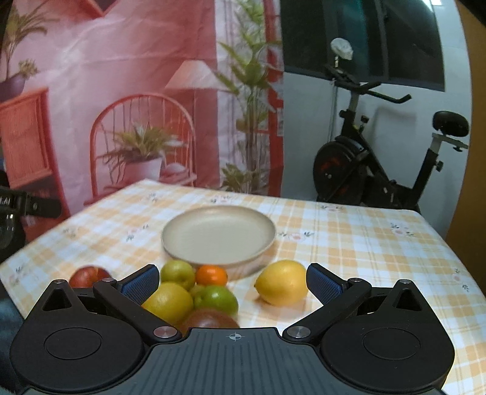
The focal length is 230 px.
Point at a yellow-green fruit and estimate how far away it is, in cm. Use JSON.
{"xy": [281, 284], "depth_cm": 23.9}
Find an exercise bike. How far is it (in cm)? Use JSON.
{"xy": [350, 174], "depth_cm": 124.9}
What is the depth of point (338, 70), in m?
1.121
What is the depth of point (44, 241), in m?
0.391
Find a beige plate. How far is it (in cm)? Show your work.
Location: (215, 235)
Opposite edges: (161, 235), (275, 235)
Apparent size = 275 - 161 = 114 px
Actual size ≈ 19.6 cm
Distance from the camera = focal length * actual size / apparent size = 230 * 19.6 / 114 = 39.5 cm
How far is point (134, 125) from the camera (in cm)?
71.1
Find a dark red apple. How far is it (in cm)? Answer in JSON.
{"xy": [85, 276], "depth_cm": 22.9}
